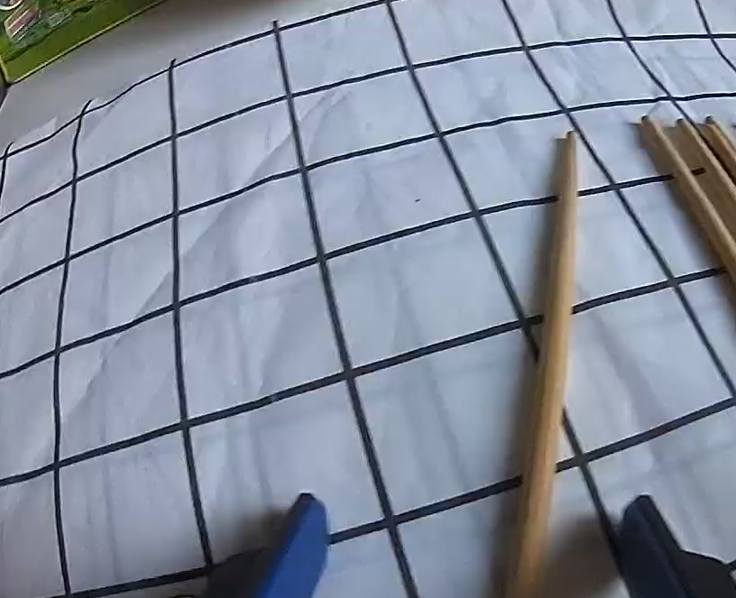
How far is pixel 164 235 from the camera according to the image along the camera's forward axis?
0.181 m

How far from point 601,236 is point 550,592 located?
10.1cm

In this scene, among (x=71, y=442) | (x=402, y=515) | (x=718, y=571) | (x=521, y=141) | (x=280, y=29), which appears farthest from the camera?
(x=280, y=29)

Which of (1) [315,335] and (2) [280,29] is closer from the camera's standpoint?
(1) [315,335]

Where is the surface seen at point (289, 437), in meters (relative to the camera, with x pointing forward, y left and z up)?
(0.135, 0.020, -0.034)

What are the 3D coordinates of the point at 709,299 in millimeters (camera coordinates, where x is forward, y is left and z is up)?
(136, -96, 2)

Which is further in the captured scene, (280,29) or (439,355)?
(280,29)

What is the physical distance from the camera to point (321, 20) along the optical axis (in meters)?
0.212

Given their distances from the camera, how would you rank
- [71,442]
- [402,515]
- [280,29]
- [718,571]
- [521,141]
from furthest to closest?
[280,29]
[521,141]
[71,442]
[402,515]
[718,571]

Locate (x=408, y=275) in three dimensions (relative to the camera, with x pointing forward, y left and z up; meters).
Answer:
(0.154, -0.011, 0.007)

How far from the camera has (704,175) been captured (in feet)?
0.523

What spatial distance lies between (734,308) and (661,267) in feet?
0.082

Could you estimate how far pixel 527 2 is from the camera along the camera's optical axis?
0.206 meters

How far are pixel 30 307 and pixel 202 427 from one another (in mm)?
95

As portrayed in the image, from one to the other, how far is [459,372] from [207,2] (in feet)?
0.920

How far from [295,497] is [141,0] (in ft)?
1.063

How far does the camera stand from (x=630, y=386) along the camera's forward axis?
0.126 metres

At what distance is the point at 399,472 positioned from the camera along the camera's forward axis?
125mm

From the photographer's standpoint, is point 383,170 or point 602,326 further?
point 383,170

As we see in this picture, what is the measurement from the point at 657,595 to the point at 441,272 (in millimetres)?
101

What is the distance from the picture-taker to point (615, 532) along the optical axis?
108 millimetres

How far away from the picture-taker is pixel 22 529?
13.4cm

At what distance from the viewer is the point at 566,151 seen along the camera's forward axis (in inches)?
6.73
